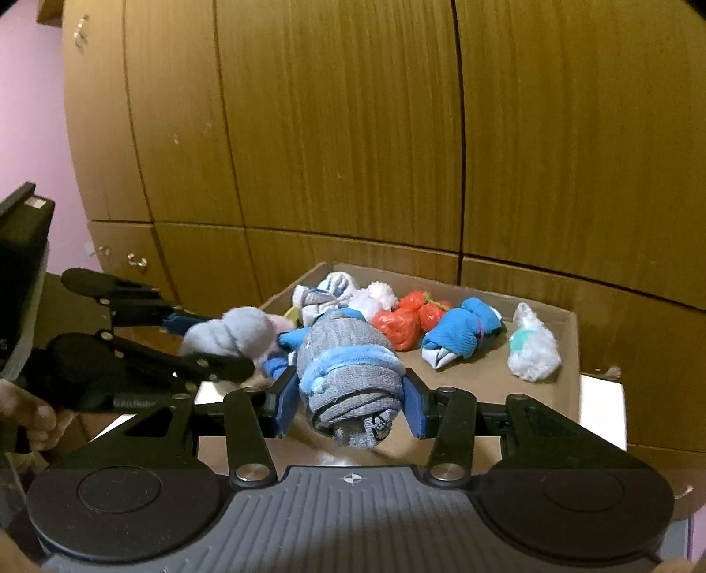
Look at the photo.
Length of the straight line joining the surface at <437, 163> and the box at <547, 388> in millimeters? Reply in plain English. Around 235 mm, point to point.
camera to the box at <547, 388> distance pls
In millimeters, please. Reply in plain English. Roughly 264 mm.
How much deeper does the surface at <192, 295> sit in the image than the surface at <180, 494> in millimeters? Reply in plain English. I'd say 610 mm.
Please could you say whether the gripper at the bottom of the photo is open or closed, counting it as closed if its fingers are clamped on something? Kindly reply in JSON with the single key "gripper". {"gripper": "closed"}
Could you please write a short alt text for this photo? Two grippers hold bundled-up cloth items in front of an open cardboard box, with curved wooden cabinets behind.
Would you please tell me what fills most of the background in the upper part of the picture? It is a curved row of wooden cabinet doors.
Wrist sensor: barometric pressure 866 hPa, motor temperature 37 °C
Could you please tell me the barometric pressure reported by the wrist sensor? The barometric pressure reading is 866 hPa.
